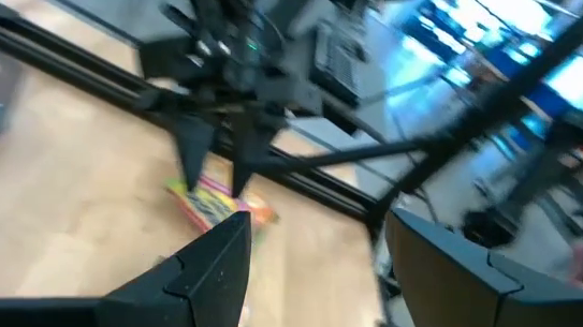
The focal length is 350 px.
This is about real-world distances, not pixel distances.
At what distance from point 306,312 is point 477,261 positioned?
0.441 m

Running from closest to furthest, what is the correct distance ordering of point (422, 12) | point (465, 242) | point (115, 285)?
point (465, 242) → point (115, 285) → point (422, 12)

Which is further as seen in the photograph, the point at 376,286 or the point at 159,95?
the point at 376,286

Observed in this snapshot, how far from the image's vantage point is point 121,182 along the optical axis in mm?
444

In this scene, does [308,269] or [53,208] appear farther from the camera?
[308,269]

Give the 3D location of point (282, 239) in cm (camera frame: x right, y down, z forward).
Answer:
(-1.4, 11.8, 54.0)

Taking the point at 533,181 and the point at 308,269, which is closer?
the point at 308,269

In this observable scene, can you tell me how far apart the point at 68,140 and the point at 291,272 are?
350 millimetres

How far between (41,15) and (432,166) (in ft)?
2.339

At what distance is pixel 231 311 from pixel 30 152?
0.437 metres

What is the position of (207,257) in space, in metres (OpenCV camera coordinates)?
(-0.018, 0.020, 0.073)

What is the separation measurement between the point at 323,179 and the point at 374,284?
0.212m

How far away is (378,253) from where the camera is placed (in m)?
0.633

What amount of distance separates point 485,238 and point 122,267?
69.5cm

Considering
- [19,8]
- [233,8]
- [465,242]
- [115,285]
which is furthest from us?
[19,8]

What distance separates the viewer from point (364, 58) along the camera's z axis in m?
1.251

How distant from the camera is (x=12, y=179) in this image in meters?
0.369

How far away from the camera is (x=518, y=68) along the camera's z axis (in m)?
0.507

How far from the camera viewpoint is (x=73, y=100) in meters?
0.491

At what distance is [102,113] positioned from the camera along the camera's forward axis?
0.505 metres

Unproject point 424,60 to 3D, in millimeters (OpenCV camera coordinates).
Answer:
(1873, -1453, 4913)

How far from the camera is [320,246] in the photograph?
22.82 inches

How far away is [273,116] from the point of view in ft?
0.929
